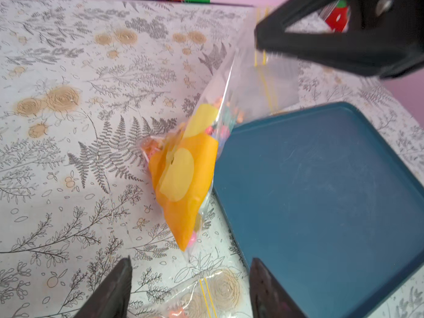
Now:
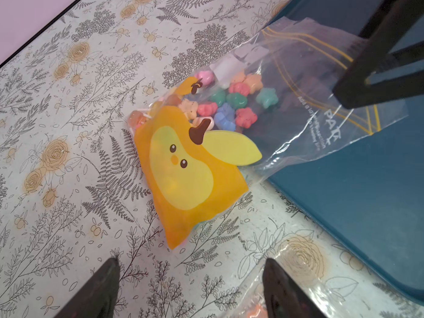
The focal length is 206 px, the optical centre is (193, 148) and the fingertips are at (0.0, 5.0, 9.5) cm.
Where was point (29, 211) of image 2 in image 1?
[9, 130]
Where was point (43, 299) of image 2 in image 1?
out of view
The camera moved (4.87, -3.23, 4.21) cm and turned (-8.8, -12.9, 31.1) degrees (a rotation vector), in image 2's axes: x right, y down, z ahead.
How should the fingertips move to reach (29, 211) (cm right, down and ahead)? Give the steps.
In image 1: (9, 130)
Lens distortion: small
Corrected for the turn = (9, 130) rotated by (8.8, 12.9, -31.1) degrees = (85, 176)
Parallax in x = 85 - 29 = 56 px
Pixels from centre = 85 - 193 = -108 px
Depth = (focal length * move right - pixels from centre * move ahead) / parallax = (206 * 4.87 - (-108) * 4.21) / 56 = (1003.22 - (-454.68)) / 56 = 1457.9 / 56 = 26.0 cm
Right of the camera ~ -20.6 cm
Down from the camera ~ 7.4 cm
From the fingertips = (right, down, depth) - fingertips = (-20.6, 7.4, 26.0) - (0.0, 5.0, 9.5) = (-20.6, 2.4, 16.5) cm
If I closed now, would that point be between the fingertips? no
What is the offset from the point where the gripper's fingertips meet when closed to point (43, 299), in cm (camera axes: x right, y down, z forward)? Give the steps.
In image 1: out of view, so can't triangulate
Estimated depth ~ 21.8 cm
Right of the camera ~ -15.8 cm
Down from the camera ~ 15.0 cm
From the fingertips = (right, down, depth) - fingertips = (-15.8, 15.0, 21.8) - (0.0, 5.0, 9.5) = (-15.8, 10.0, 12.3) cm
If I closed now, would that point be between the fingertips? no
